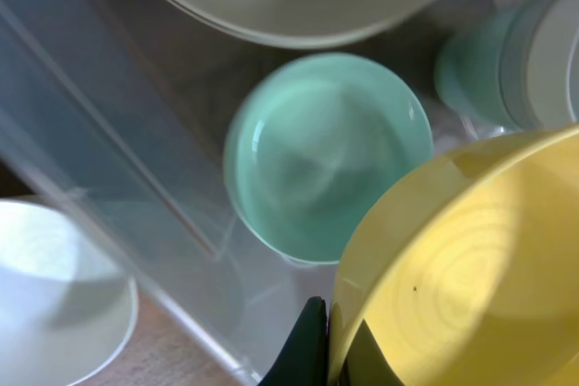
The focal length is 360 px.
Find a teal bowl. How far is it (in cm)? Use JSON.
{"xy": [329, 137], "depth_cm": 19.8}
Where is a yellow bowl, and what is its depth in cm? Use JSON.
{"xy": [510, 280], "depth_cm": 12.8}
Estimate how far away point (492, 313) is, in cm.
12.9
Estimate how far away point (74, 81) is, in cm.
21.0
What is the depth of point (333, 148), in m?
0.201
